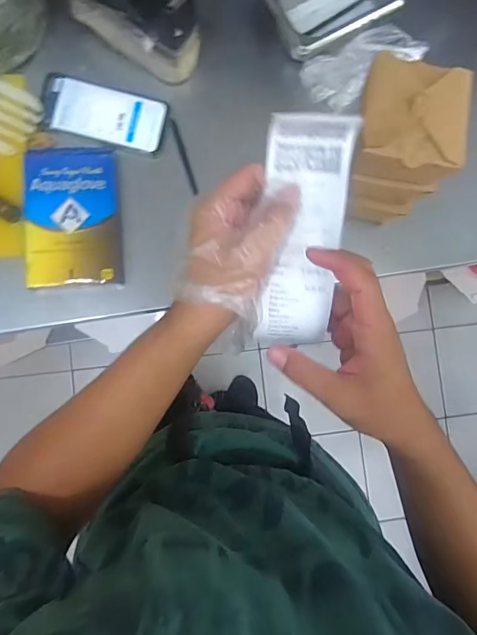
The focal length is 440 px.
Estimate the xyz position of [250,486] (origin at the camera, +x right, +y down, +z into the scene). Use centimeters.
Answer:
(0.9, 13.8, 36.4)

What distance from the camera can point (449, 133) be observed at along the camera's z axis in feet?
1.403

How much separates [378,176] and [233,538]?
0.416 meters

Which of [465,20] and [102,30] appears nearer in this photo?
[102,30]

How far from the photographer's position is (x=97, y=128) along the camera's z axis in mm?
581

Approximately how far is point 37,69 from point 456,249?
73.5 cm

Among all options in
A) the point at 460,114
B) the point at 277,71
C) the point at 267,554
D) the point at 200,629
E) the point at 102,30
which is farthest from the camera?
the point at 277,71

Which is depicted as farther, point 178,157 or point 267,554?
point 178,157

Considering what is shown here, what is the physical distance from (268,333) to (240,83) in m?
0.589

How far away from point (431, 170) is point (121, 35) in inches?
16.36

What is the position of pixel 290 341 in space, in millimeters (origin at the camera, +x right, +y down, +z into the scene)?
(41, 19, 345)

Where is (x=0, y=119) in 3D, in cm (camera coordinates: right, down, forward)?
(-30.3, -25.3, 55.5)

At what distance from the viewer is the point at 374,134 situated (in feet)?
1.425

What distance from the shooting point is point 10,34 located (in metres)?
0.540

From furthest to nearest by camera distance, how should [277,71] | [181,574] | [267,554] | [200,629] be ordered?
1. [277,71]
2. [267,554]
3. [181,574]
4. [200,629]

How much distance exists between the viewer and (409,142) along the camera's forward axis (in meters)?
0.424

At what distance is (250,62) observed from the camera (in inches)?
28.84

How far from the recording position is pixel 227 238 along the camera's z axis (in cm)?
30.8

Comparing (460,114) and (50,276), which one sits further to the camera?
(50,276)

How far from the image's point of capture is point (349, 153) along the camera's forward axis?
0.977 feet

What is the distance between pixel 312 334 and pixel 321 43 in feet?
1.399

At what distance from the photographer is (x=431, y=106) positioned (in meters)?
0.424

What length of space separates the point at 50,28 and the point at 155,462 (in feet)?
1.891
